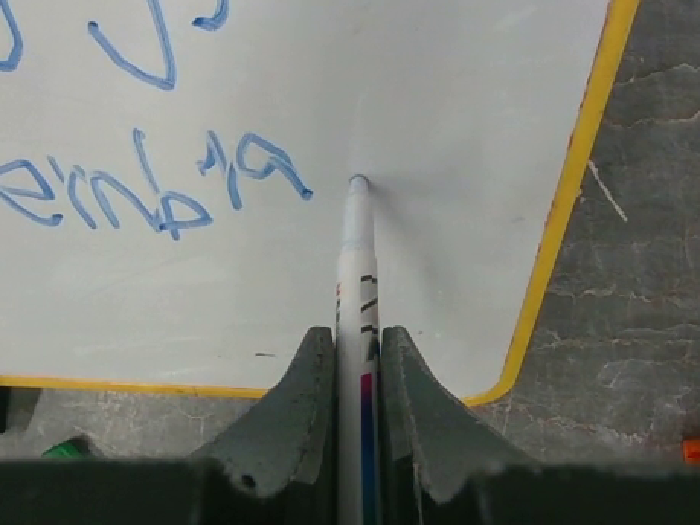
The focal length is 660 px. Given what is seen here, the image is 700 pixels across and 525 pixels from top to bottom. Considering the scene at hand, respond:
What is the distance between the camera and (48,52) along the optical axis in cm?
15.6

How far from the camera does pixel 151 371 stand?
25.5cm

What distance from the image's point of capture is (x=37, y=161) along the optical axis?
0.594ft

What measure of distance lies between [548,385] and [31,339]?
20.8cm

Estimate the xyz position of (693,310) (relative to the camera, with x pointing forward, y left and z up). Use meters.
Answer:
(0.279, -0.149, -0.021)

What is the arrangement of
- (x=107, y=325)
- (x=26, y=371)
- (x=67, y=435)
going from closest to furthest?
1. (x=107, y=325)
2. (x=26, y=371)
3. (x=67, y=435)

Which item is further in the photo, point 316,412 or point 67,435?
point 67,435

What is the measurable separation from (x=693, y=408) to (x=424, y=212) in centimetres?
17.6

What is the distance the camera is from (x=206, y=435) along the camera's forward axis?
28.5cm

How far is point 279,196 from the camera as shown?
183 mm

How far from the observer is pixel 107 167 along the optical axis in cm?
18.0

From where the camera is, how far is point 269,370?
0.247 m

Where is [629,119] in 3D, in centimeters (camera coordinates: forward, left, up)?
(28.4, -12.2, 6.2)

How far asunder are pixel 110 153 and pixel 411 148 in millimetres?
80

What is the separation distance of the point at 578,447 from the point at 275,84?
0.208 meters

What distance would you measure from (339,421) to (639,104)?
0.803 feet

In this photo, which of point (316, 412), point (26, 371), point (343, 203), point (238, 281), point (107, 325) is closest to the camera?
point (316, 412)

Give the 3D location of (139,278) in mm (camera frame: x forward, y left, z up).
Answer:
(214, 68, -5)

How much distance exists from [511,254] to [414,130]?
0.177ft

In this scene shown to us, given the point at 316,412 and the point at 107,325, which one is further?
the point at 107,325

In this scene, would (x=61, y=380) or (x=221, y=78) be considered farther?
(x=61, y=380)

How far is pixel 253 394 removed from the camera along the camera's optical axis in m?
0.263

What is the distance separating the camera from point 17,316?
0.771ft
